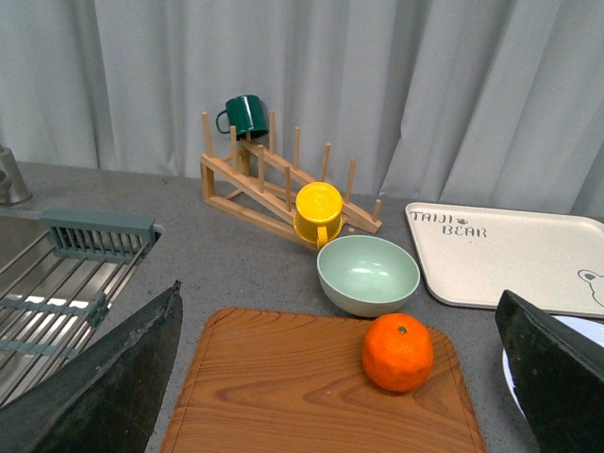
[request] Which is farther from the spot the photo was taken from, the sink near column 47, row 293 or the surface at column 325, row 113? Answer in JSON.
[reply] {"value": "surface at column 325, row 113"}
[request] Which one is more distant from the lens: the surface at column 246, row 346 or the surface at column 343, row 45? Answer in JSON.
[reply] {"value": "surface at column 343, row 45"}
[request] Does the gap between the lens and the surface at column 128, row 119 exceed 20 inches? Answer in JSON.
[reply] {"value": true}
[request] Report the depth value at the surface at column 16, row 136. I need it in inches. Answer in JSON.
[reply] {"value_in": 31.2}
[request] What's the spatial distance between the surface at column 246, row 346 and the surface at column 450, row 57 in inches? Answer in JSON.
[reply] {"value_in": 22.1}
